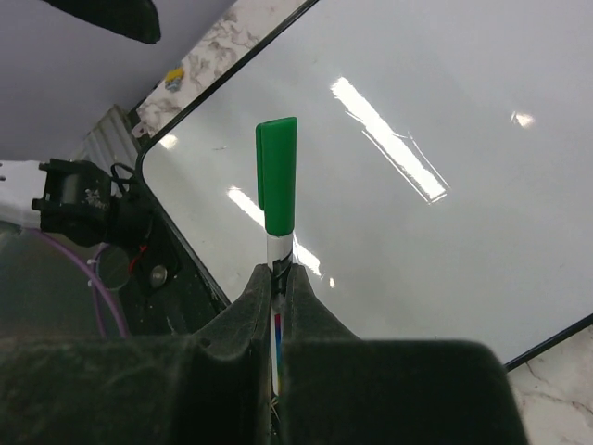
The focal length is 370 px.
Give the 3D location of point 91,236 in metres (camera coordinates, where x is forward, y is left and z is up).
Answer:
(0.438, 0.252, -0.015)

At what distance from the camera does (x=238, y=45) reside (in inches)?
22.04

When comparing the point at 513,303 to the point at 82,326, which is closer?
the point at 513,303

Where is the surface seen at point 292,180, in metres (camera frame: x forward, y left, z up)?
(0.125, 0.002, 0.015)

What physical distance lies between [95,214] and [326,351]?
44.9 centimetres

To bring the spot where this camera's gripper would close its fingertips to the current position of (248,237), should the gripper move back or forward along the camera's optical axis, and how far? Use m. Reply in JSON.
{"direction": "forward", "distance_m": 0.132}

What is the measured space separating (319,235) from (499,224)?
12.8 cm

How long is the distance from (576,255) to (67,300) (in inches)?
25.17

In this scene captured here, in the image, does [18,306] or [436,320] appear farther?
[18,306]

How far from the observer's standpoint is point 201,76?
579mm

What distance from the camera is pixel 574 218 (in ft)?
0.770

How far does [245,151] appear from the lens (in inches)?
10.91

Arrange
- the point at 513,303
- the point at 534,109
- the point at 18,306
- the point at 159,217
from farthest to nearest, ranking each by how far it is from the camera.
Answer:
the point at 18,306 > the point at 159,217 > the point at 513,303 > the point at 534,109

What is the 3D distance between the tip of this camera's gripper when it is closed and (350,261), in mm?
129

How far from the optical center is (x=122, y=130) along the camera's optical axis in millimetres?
638

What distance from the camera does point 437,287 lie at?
0.262 meters

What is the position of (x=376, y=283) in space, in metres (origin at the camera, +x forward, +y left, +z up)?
(0.268, -0.057, -0.043)

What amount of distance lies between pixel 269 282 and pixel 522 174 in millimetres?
205

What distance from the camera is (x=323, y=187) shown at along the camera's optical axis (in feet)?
0.886

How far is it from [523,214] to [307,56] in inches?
7.41

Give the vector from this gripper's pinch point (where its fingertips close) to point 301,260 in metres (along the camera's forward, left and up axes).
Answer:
(0.127, -0.008, -0.007)

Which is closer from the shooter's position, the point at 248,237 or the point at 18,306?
the point at 248,237

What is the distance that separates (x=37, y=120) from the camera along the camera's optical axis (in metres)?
0.615

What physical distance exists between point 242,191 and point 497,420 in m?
0.259

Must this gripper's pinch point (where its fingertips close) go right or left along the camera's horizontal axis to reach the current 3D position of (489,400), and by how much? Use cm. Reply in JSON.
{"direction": "right", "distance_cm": 2.3}

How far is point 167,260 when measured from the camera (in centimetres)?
48.1

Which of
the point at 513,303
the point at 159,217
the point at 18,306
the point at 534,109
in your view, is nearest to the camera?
the point at 534,109
